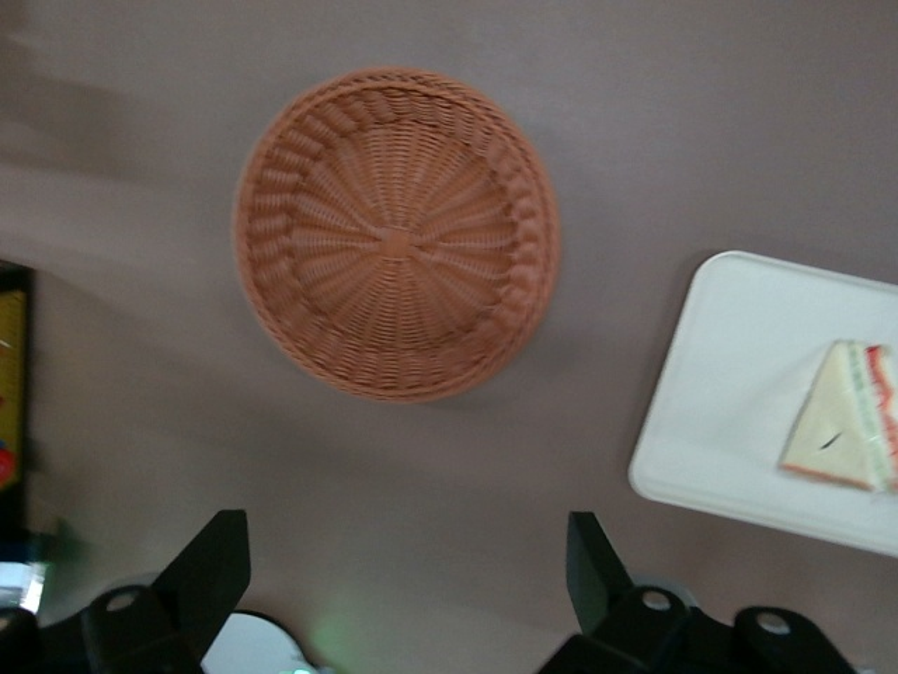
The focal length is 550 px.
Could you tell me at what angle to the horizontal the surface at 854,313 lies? 0 deg.
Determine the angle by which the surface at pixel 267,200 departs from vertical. 36 deg.
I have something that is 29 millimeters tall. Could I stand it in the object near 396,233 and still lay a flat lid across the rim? Yep.
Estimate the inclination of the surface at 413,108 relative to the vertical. 26 deg.
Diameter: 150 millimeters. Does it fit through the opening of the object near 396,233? Yep.
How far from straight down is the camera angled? 15 deg.
